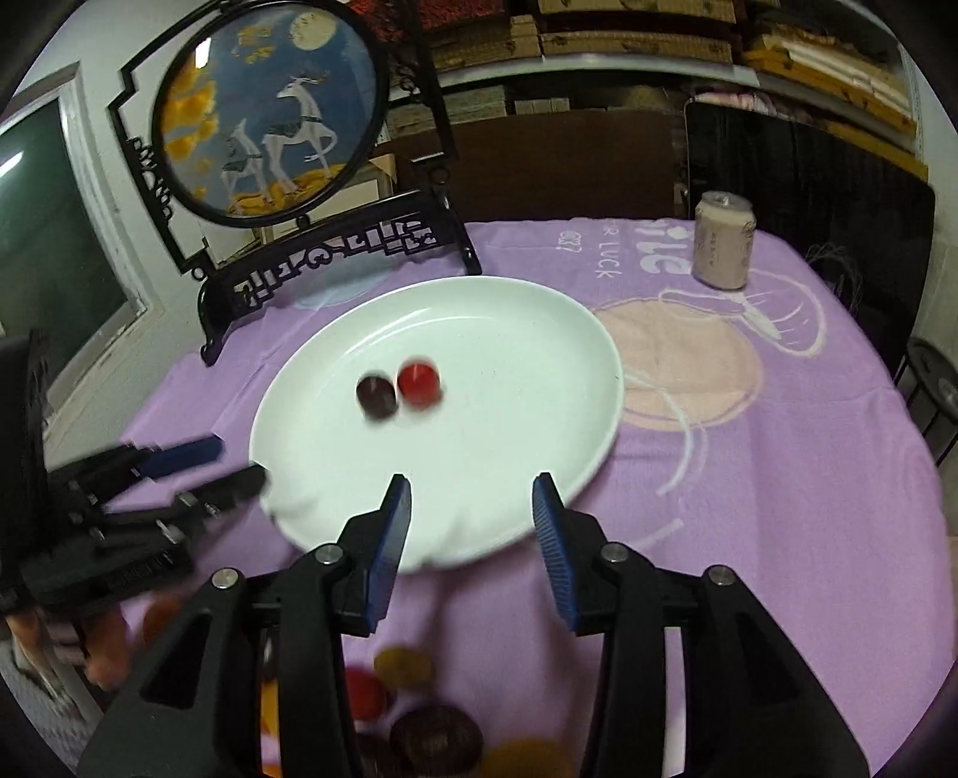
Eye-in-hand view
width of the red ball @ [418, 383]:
2.8cm
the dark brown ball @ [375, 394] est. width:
2.6cm
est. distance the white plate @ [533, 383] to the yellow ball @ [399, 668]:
19.3cm
